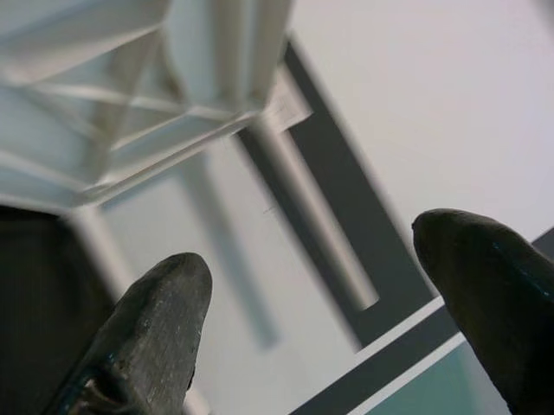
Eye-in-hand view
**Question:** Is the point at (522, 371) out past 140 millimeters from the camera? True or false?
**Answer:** False.

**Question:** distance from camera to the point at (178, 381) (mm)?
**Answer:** 71 millimeters.

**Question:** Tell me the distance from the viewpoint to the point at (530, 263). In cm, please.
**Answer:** 6.5 centimeters.

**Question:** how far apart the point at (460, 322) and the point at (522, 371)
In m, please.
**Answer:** 0.019 meters.

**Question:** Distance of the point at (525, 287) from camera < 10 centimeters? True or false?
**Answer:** True.

